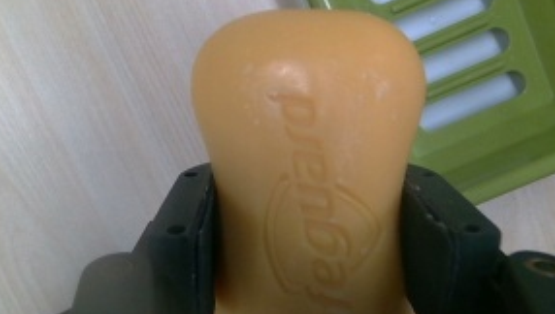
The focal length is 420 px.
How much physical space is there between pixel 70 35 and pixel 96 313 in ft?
0.489

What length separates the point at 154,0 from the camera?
172 mm

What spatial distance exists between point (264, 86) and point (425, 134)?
11.1 cm

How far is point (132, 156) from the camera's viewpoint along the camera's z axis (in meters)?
0.176

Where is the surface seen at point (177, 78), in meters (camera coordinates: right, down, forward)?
(-0.041, -0.032, 0.174)

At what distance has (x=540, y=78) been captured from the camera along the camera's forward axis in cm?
16.1

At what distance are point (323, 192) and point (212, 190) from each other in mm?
25

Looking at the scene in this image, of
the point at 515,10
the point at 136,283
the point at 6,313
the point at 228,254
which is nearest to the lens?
the point at 136,283

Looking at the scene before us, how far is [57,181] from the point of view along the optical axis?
178mm

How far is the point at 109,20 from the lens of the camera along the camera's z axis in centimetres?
17.3

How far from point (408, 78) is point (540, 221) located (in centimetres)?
13.3

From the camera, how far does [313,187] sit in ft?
0.256

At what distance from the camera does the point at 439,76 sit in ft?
0.550

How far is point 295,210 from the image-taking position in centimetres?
7.9

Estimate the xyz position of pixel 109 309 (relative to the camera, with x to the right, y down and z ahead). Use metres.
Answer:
(-0.024, 0.022, 0.059)

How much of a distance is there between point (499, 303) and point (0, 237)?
0.193m

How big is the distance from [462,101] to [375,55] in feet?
0.344

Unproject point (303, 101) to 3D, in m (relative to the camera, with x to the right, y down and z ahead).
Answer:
(0.005, -0.010, 0.076)

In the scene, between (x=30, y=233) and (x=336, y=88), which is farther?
(x=30, y=233)

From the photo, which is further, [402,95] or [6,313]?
[6,313]

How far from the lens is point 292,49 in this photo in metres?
0.078

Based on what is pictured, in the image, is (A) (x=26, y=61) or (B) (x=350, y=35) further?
(A) (x=26, y=61)

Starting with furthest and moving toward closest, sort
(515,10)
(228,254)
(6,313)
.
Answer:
1. (6,313)
2. (515,10)
3. (228,254)
